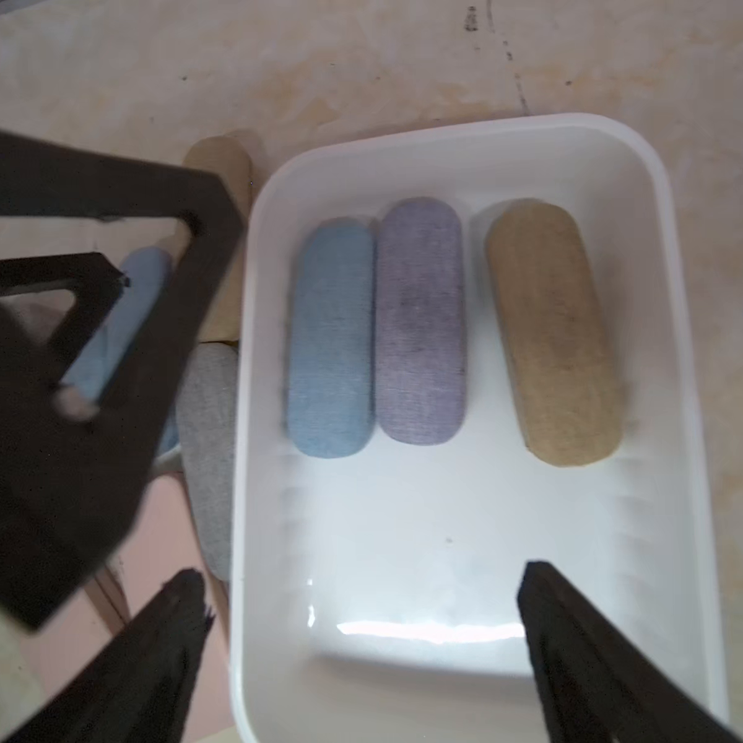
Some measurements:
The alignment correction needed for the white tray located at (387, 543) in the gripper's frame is 2.0 cm to the right and 15.0 cm down.
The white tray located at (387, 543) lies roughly 21.4 cm from the fingertips.
